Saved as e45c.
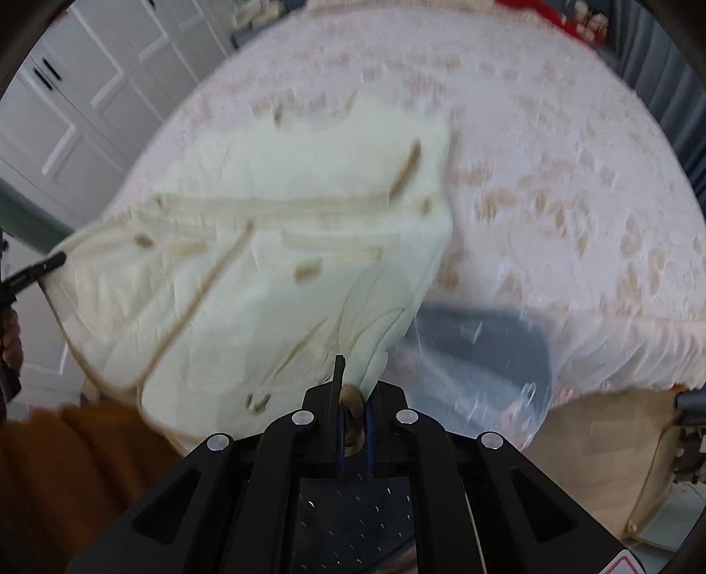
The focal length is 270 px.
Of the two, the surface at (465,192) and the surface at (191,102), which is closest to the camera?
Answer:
The surface at (465,192).
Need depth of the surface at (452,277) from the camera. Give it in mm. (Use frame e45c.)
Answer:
311 mm.
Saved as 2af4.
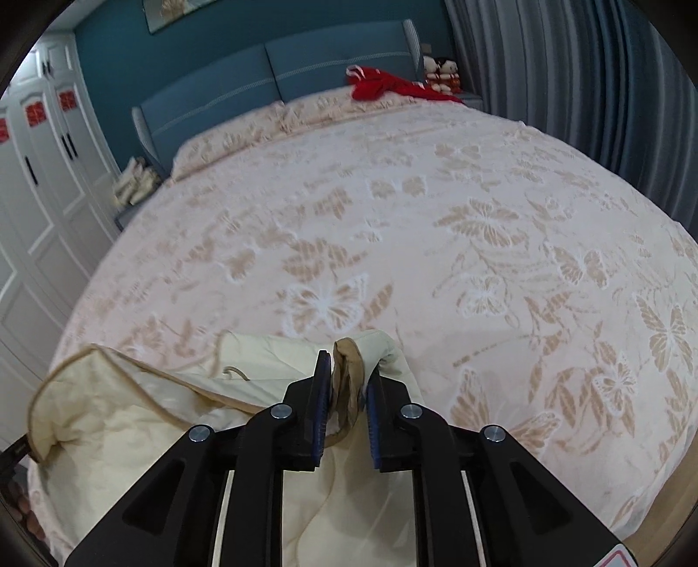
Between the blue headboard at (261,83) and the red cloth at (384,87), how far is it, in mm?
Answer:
759 mm.
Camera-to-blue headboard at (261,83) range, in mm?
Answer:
1215 mm.
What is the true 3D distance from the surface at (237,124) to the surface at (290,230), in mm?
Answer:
1110 mm.
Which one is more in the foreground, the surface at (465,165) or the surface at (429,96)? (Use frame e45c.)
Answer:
The surface at (465,165).
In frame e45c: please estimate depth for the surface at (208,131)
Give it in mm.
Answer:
518 mm.
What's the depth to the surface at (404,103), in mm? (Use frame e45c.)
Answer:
434 mm.
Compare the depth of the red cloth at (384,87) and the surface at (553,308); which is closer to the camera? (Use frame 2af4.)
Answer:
The surface at (553,308).
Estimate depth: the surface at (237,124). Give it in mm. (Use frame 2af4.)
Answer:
1118 mm.
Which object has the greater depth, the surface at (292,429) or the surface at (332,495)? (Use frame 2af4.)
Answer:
The surface at (332,495).
